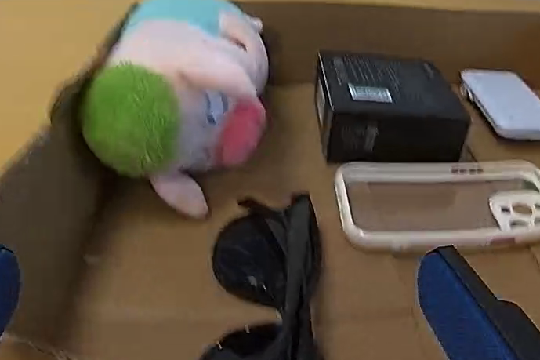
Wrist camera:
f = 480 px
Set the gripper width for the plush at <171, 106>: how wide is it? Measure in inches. About 4.0 inches
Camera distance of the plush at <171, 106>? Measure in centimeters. About 25.3 centimeters
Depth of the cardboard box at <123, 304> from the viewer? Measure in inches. About 8.6 inches
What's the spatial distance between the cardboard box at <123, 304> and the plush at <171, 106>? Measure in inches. About 4.1 inches
